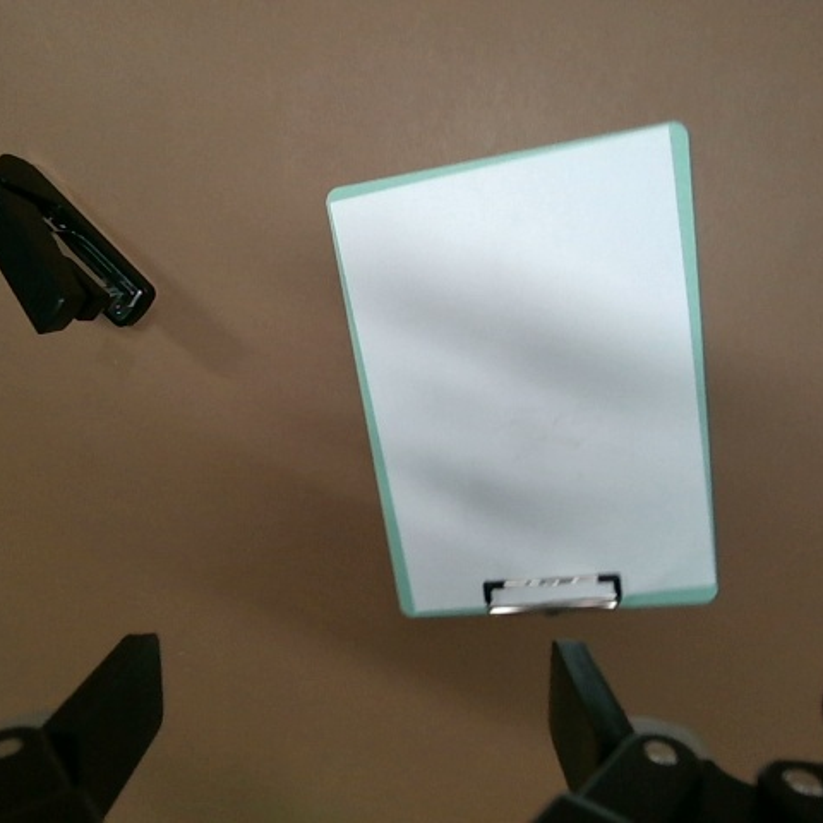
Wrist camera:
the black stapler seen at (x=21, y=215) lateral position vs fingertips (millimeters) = left: 231
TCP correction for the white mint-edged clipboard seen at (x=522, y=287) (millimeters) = right: 87, up: 110
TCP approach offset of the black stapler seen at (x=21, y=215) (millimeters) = 278
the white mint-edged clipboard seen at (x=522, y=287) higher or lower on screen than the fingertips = higher
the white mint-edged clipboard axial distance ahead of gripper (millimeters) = 272
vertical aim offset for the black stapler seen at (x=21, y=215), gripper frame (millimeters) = up: 156
